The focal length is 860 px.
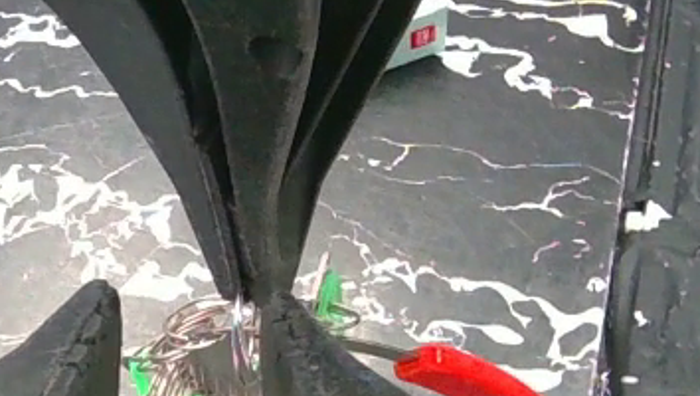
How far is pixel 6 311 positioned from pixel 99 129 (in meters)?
0.104

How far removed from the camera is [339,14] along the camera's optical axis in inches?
6.10

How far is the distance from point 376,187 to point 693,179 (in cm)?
12.9

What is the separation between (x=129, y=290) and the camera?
368 millimetres

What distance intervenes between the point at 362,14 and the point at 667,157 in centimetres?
26.7

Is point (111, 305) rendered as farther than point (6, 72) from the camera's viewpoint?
No

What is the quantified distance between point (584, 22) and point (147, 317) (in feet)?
0.811

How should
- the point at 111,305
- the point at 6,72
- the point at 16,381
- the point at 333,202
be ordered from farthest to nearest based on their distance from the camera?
1. the point at 6,72
2. the point at 333,202
3. the point at 111,305
4. the point at 16,381

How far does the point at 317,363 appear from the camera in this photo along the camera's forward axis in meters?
0.103

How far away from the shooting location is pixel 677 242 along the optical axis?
36.8 cm

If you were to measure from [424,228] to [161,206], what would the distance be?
0.391 ft

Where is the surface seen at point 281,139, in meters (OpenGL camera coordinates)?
(-0.011, 0.009, -0.138)

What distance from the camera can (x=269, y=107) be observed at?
0.132 m

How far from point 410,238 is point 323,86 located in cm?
22.0

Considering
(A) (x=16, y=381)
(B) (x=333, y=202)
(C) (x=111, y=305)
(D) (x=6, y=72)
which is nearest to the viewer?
(A) (x=16, y=381)

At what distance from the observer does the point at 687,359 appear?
0.342 m

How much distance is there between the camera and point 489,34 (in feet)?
1.409

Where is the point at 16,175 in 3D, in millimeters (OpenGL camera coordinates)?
(-166, 11, -406)

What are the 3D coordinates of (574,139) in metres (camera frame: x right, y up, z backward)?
(0.095, 0.026, -0.394)

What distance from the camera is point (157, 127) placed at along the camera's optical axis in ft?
0.472

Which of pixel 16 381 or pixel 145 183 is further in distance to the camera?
pixel 145 183

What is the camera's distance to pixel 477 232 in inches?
14.69

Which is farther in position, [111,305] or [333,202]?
[333,202]
